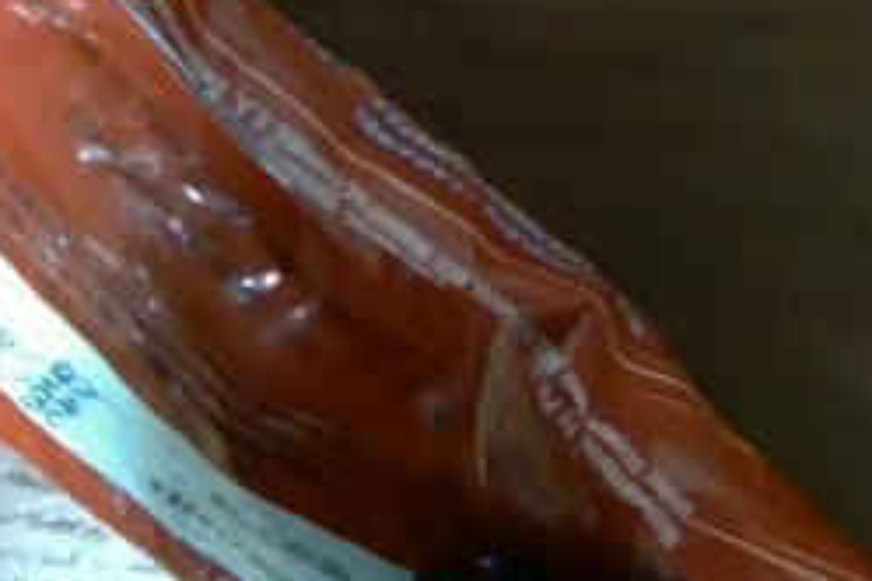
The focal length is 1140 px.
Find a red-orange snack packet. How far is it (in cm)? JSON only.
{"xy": [124, 215], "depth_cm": 8.8}
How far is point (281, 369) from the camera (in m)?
0.089
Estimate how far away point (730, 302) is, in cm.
10.7
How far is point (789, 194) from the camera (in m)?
0.105
